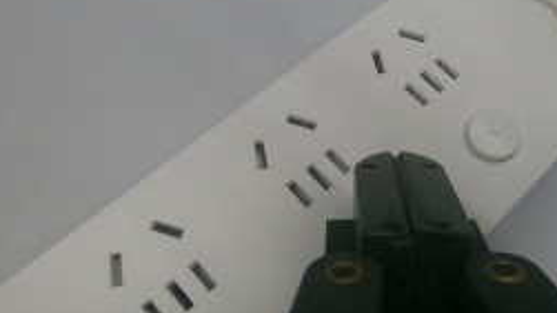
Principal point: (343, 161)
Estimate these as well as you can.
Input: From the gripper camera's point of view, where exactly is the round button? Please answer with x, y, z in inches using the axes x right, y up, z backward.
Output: (1.5, 0.3, -5.0)
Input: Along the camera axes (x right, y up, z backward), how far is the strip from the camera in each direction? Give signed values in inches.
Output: (-1.0, -0.4, -4.6)
